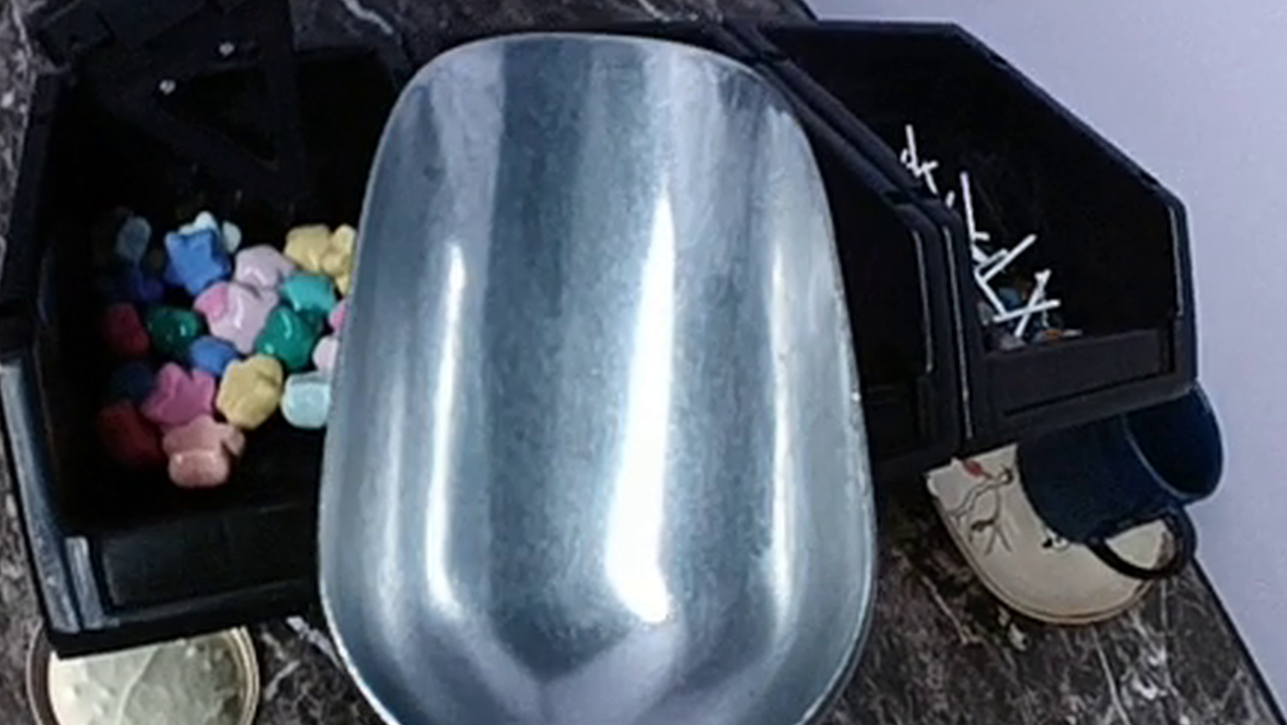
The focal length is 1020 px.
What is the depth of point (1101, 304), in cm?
35.3
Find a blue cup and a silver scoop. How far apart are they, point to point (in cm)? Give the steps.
Blue cup: at (1104, 476), depth ≈ 46.7 cm
Silver scoop: at (601, 518), depth ≈ 10.9 cm
Difference across the image ≈ 26.3 cm
Depth difference = 46.7 − 10.9 = 35.8 cm
Distance = √(difference across the image² + depth difference²) = √(26.3² + 35.8²) = 44.4 cm
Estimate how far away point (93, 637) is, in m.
0.203
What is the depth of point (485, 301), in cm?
11.7
